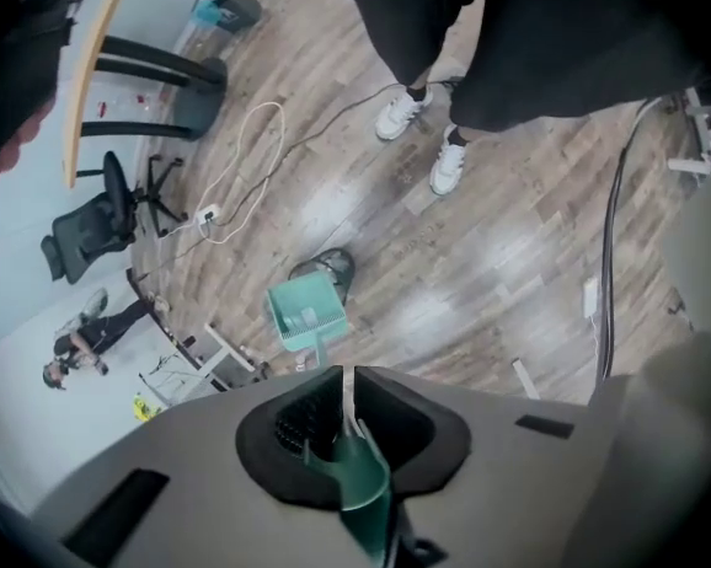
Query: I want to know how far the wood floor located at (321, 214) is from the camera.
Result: 0.792m
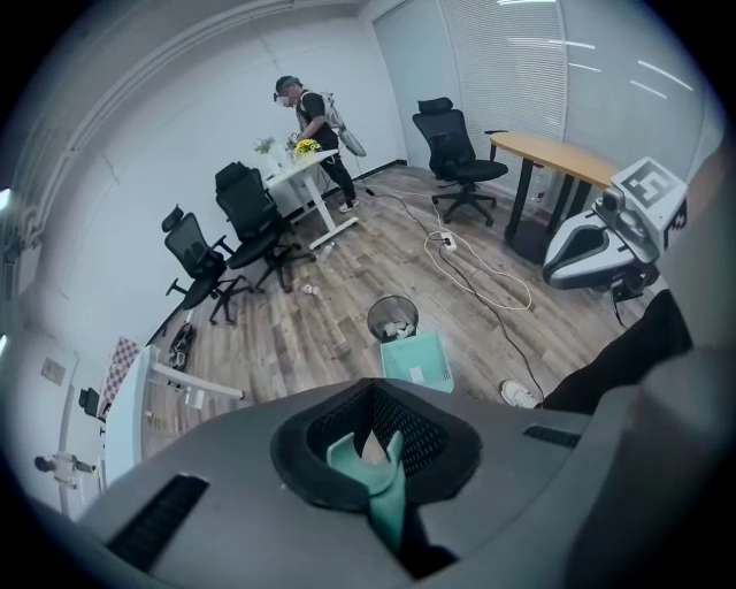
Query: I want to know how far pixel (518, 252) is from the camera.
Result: 1.048m
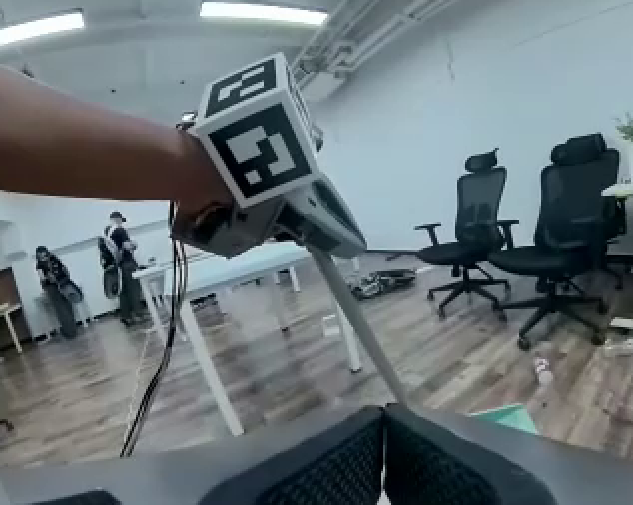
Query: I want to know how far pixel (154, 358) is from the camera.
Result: 2.551m
